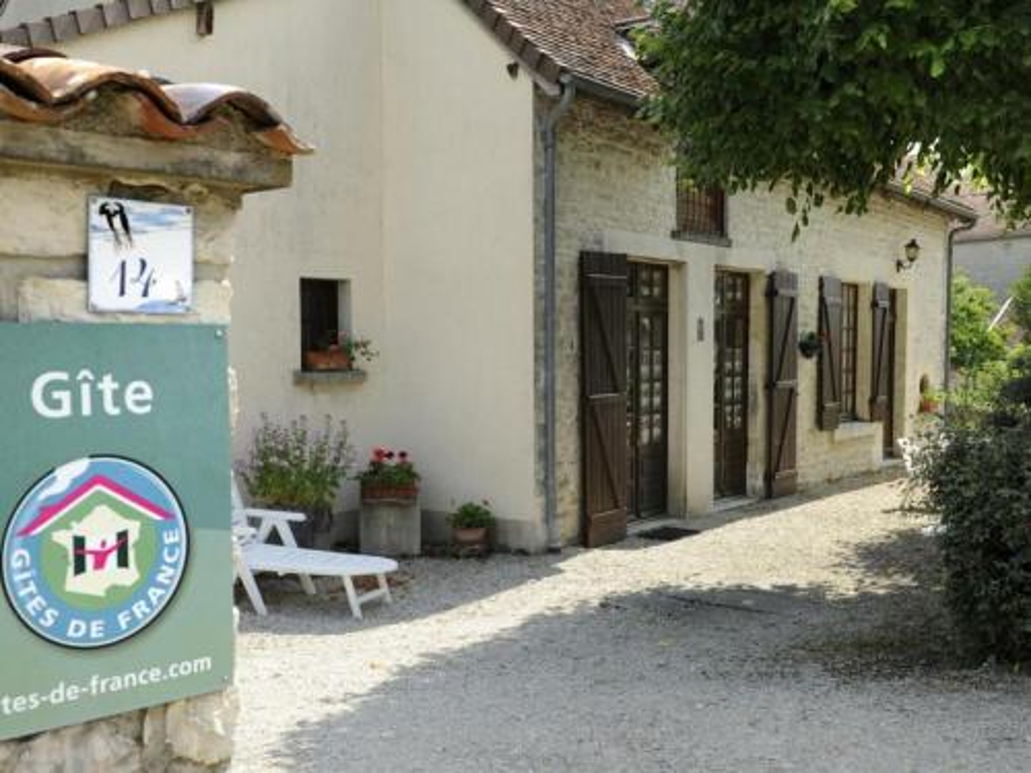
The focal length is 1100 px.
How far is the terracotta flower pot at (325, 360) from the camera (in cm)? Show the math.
Edges: (304, 360), (350, 358)
Real size ≈ 34.7 cm
Apparent size = √((350 - 304)² + (360 - 358)²) = 46 px
Depth = focal length · real size / apparent size = 1100 · 34.7 / 46 = 829.8 cm
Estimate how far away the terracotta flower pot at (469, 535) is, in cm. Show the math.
Edges: (452, 536), (487, 535)
Real size ≈ 26.0 cm
Apparent size = √((487 - 452)² + (536 - 535)²) = 35 px
Depth = focal length · real size / apparent size = 1100 · 26.0 / 35 = 817.1 cm
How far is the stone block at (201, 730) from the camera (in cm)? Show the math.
Edges: (211, 693), (211, 772)
Real size ≈ 20.2 cm
Apparent size = 772 - 693 = 79 px
Depth = focal length · real size / apparent size = 1100 · 20.2 / 79 = 281.3 cm
